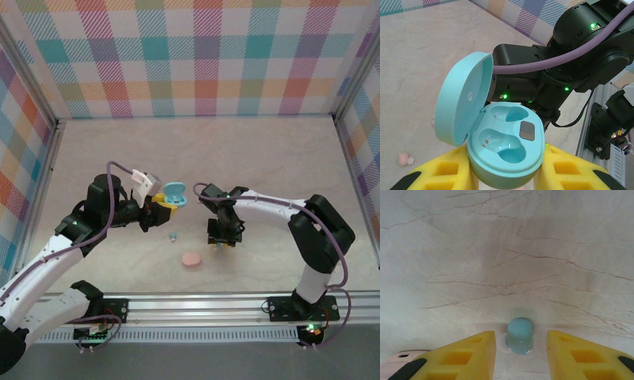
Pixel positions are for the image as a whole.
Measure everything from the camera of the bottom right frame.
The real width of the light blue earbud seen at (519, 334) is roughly 1.5 centimeters.
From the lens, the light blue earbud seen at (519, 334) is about 9.2 centimeters away.
